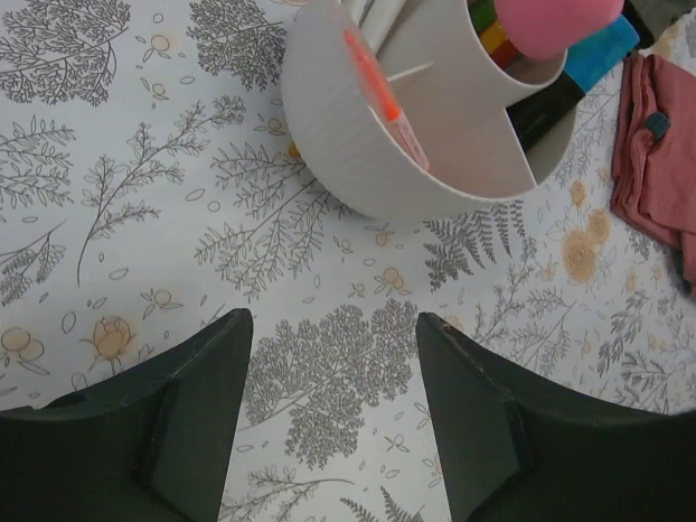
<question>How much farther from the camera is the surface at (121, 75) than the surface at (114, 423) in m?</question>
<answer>~0.161m</answer>
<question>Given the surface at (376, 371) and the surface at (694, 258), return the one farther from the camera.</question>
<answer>the surface at (694, 258)</answer>
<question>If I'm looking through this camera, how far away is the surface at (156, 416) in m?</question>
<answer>~0.073m</answer>
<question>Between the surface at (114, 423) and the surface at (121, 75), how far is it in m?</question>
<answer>~0.216m</answer>
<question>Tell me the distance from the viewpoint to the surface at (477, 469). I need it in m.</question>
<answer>~0.088m</answer>
